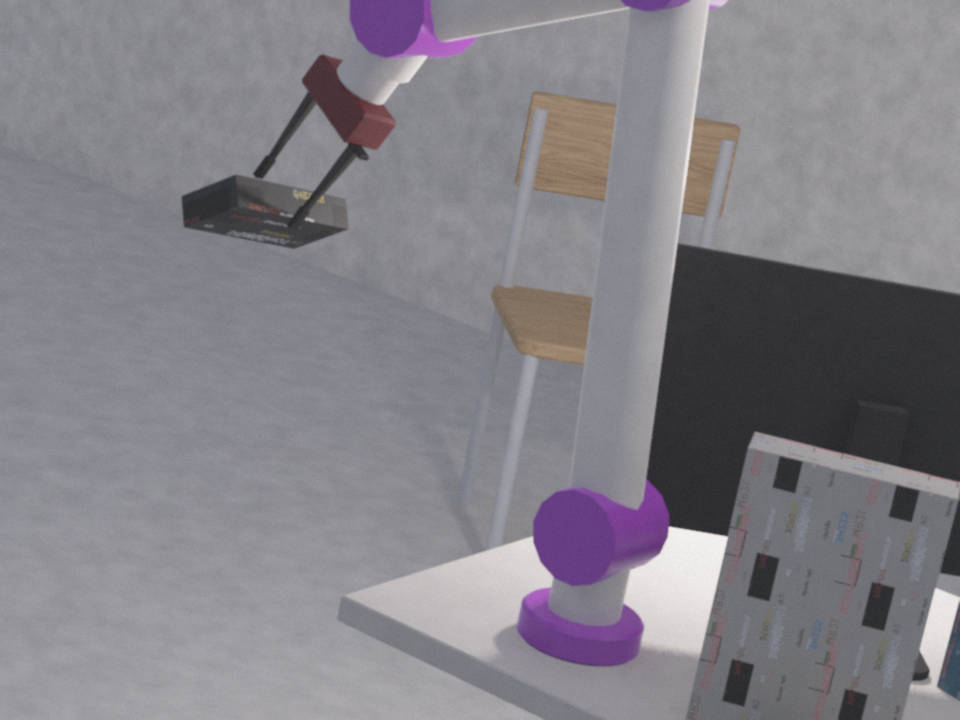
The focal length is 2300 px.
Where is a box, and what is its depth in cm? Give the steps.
Pixel: (262, 212)
Edge pixels: (183, 195), (348, 227)
Apparent size = sqrt((348 - 183)**2 + (227 - 195)**2) = 168 px
Real size ~ 19.5 cm
Distance from the camera = focal length * real size / apparent size = 2300 * 19.5 / 168 = 267.0 cm
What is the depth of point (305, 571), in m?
4.142
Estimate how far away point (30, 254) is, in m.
5.877
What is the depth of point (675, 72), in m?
2.248
